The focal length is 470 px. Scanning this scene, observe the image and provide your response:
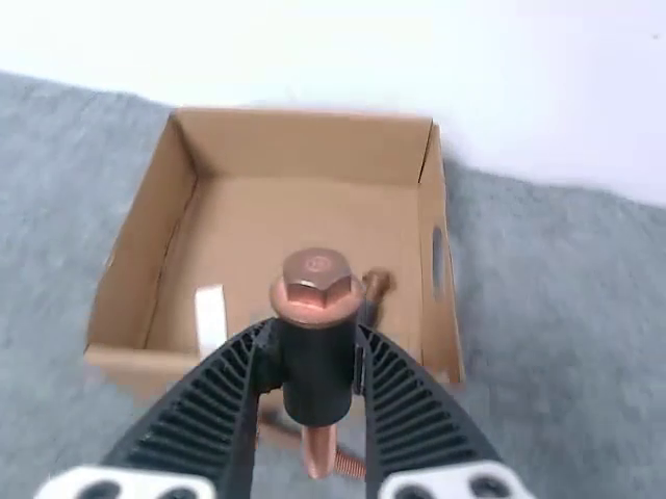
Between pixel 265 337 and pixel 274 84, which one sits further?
pixel 274 84

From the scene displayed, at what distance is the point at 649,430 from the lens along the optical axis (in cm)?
28.8

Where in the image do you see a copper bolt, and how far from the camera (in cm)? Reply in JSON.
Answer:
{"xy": [317, 287], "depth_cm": 10.4}

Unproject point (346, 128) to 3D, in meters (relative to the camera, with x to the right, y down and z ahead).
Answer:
(0.002, -0.088, 0.339)

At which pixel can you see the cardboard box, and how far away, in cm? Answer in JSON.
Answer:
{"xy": [302, 145], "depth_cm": 35.4}

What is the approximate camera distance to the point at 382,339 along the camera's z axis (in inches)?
4.61

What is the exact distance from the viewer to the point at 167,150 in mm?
330

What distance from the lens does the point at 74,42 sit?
40.8 cm

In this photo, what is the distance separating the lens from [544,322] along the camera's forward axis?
1.066 feet

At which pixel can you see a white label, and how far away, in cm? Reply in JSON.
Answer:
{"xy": [211, 311], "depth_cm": 31.9}

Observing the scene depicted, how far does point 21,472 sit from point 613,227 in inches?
17.17

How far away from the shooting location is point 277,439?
0.274 metres

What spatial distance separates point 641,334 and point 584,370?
0.054 meters

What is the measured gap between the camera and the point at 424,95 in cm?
36.4

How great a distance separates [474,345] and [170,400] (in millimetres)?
256

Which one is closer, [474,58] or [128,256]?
[128,256]

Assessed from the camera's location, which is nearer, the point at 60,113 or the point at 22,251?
the point at 22,251

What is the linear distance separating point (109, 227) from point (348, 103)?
0.211 m

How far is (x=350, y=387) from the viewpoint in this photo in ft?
0.421

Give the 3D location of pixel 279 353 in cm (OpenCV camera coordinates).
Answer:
(-1.6, 2.6, 11.9)

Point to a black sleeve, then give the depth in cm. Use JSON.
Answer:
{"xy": [315, 375], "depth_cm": 11.8}
